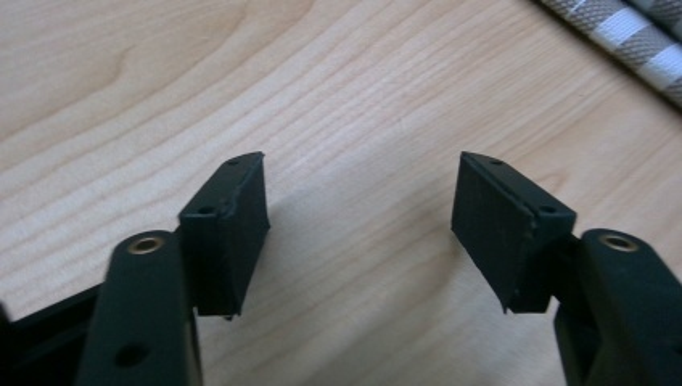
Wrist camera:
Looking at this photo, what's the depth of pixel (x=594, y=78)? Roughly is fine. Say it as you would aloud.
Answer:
Fourteen centimetres
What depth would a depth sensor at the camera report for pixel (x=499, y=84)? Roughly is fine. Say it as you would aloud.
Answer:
Fourteen centimetres
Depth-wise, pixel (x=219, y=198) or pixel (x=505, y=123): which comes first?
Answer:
Pixel (x=219, y=198)
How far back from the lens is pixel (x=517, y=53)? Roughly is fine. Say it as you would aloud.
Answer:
Fifteen centimetres
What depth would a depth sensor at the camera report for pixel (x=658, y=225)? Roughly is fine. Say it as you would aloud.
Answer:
Twelve centimetres
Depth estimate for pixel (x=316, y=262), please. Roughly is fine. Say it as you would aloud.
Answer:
Eleven centimetres
